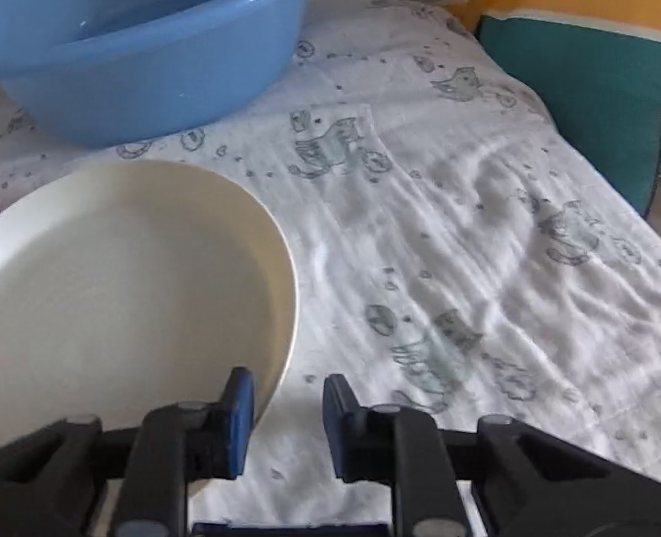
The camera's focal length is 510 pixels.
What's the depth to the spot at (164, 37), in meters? 0.191 meters
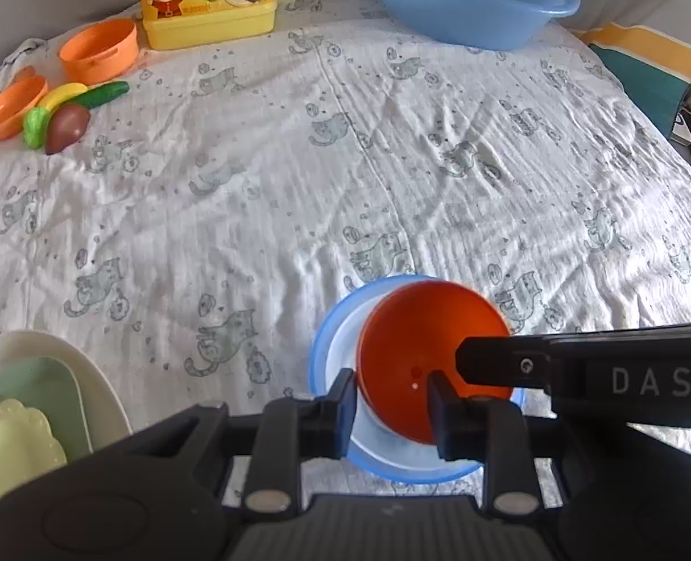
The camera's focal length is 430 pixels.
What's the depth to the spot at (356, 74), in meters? 0.377 meters
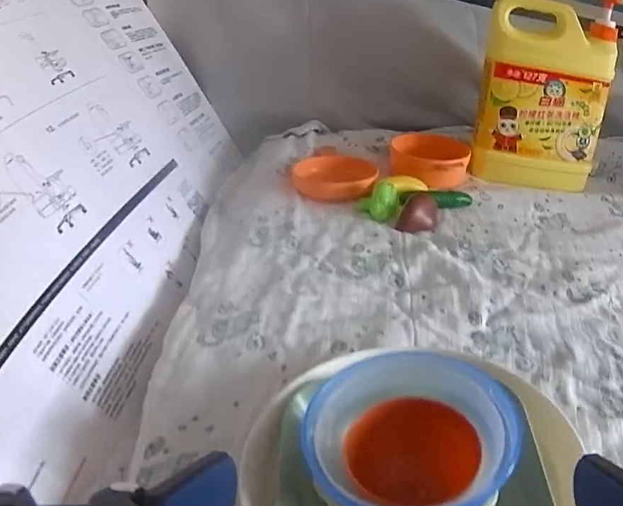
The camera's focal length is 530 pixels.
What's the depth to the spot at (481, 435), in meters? 0.231 meters
